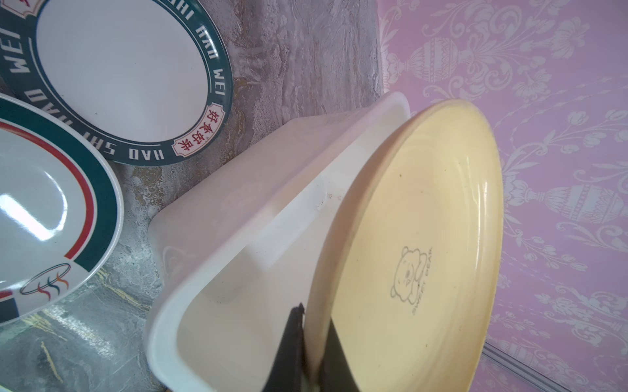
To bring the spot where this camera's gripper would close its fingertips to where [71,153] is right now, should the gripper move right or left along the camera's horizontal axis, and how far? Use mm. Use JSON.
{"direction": "left", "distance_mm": 208}

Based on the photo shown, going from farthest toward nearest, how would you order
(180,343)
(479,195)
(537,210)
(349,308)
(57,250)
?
(537,210)
(57,250)
(479,195)
(180,343)
(349,308)

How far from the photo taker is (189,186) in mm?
284

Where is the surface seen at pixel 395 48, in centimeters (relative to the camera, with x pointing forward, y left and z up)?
(51.6, -19.7, 31.7)

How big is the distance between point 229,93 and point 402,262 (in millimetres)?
267

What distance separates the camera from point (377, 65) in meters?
0.517

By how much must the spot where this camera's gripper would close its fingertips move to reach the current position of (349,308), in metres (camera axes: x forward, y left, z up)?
(0.013, -0.019, -0.002)

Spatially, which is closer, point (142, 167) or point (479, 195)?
point (479, 195)

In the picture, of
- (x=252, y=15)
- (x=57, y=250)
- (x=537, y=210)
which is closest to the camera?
(x=57, y=250)

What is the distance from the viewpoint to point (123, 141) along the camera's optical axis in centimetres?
22.3

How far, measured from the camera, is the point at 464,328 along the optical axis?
178 millimetres

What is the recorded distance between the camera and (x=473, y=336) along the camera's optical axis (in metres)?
0.176

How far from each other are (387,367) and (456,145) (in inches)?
5.38

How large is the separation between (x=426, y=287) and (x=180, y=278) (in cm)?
16.0

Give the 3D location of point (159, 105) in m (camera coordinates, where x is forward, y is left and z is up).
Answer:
(0.241, 0.166, 0.089)

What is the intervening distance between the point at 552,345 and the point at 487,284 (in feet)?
2.477

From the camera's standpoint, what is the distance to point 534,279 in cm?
56.1

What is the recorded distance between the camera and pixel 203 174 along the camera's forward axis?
29.4 centimetres

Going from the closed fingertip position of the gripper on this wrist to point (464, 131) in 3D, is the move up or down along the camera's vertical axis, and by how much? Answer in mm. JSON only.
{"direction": "up", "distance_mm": 87}

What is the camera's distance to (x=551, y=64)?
1.216ft

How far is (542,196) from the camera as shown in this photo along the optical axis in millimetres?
468

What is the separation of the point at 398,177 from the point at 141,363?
38.0 cm

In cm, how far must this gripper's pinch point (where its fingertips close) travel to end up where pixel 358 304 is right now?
3.1

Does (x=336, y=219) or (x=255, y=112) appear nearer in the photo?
(x=336, y=219)

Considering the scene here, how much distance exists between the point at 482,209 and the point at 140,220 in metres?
0.347

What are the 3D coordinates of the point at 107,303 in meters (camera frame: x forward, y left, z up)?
(0.247, 0.230, -0.117)
